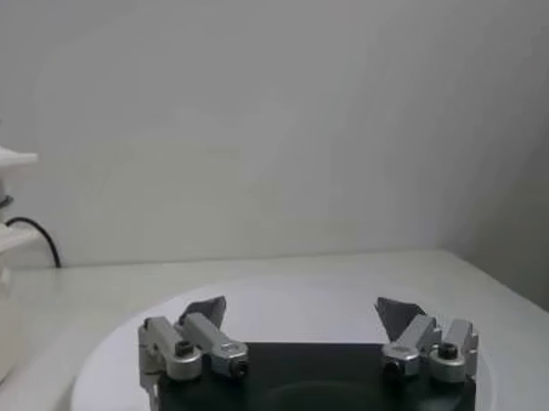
Prompt: Tell me the distance from the camera to pixel (456, 220).
Response: The camera sees pixel (456, 220) at a depth of 65.0 cm.

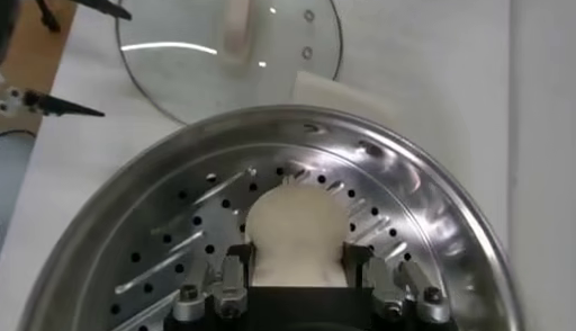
Prompt: Tell me the distance from the camera to pixel (84, 144).
Response: The camera sees pixel (84, 144) at a depth of 40.5 cm.

